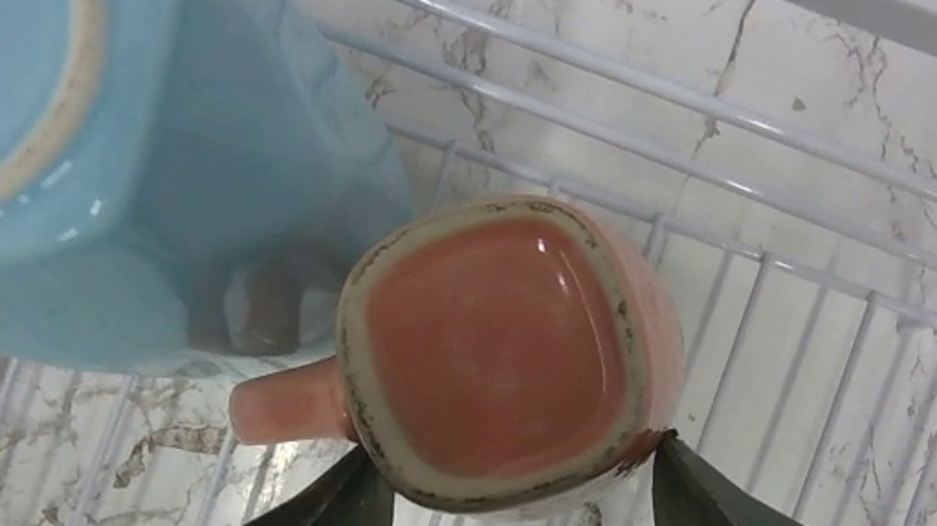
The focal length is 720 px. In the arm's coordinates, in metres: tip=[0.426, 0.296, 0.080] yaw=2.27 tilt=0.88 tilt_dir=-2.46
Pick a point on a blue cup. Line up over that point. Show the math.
Blue cup: pixel (176, 176)
Spot straight below the gripper: (524, 457)
Gap right in the picture ≈ -0.042 m
Gap up in the picture ≈ 0.042 m
Picture right, in the arm's axes = (cos(yaw), sin(yaw)) = (cos(2.27), sin(2.27)) = (-0.644, 0.765)
Picture up, in the arm's axes = (-sin(yaw), cos(yaw)) = (-0.765, -0.644)
Move = gap right × picture right + gap up × picture up = -0.042 × (-0.644, 0.765) + 0.042 × (-0.765, -0.644) = (-0.005, -0.059) m
New position = tip + move = (0.426, 0.296) + (-0.005, -0.059) = (0.421, 0.237) m
Distance to move = √((-0.005)² + (-0.059)²) = 0.059 m
Already lined up (within 0.02 m)? 0.059 ≥ 0.02, so no
